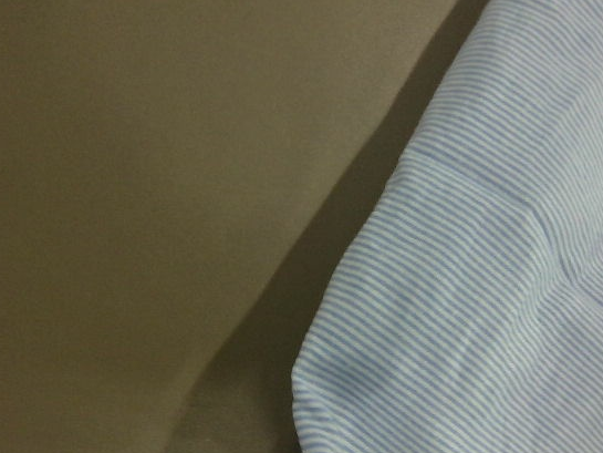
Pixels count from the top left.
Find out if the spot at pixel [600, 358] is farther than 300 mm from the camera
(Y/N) N
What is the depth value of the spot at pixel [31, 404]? I'd say 145 mm.
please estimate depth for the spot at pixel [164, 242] That's 160 mm.
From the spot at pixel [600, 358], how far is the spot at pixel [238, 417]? Close to 138 mm.
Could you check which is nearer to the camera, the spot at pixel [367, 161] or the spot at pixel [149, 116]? Closer: the spot at pixel [149, 116]
